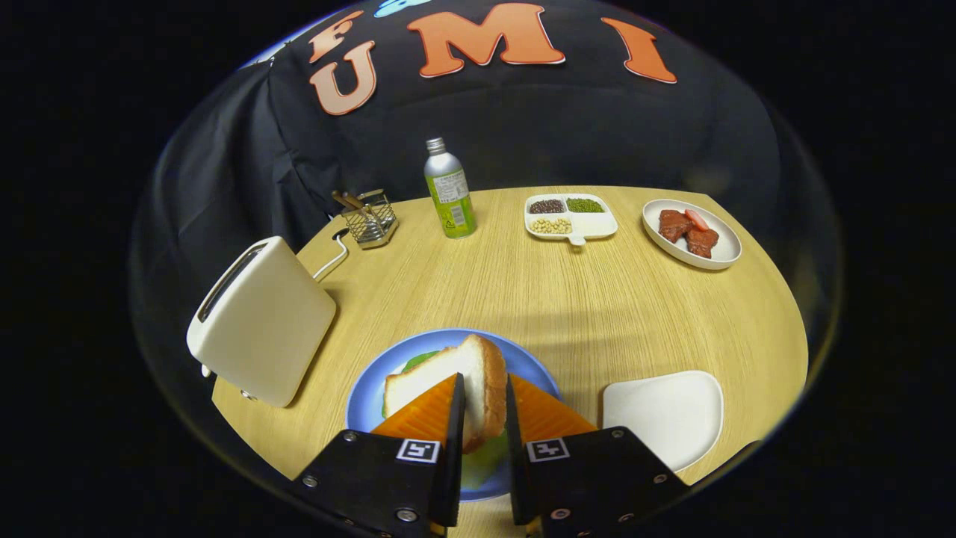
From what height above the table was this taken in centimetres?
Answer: Approx. 24 cm.
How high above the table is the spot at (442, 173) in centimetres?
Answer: Approx. 14 cm.
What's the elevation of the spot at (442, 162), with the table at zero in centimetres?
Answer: Approx. 16 cm.
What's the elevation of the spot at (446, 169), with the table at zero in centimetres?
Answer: Approx. 15 cm.
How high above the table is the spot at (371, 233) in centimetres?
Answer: Approx. 4 cm.
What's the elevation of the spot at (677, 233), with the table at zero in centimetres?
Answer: Approx. 3 cm.
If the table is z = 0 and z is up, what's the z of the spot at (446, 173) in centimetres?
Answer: Approx. 14 cm.
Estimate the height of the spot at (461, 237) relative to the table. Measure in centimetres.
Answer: Approx. 0 cm.
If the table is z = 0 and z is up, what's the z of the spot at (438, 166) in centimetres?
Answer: Approx. 16 cm.
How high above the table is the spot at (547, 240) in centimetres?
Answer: Approx. 0 cm.
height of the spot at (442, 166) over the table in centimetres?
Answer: Approx. 16 cm.
